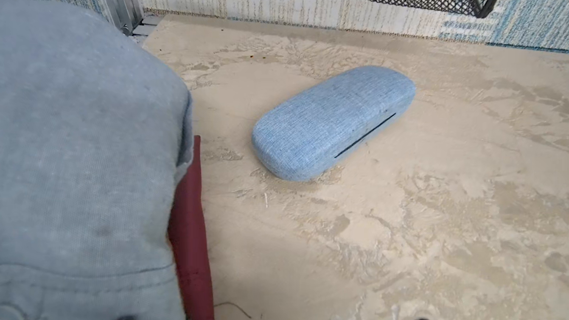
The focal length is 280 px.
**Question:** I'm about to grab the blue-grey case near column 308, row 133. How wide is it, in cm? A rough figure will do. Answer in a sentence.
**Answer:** The blue-grey case near column 308, row 133 measures 6cm across.

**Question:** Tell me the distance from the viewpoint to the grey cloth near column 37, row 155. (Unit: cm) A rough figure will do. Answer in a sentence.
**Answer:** The distance from the camera to the grey cloth near column 37, row 155 is 10cm.

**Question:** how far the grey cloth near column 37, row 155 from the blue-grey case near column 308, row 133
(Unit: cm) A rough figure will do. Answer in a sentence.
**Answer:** A straight line from the grey cloth near column 37, row 155 to the blue-grey case near column 308, row 133 would be 15cm long.

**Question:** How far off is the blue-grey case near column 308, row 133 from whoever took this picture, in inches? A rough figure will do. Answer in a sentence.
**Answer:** The camera sees the blue-grey case near column 308, row 133 at a depth of 8in.

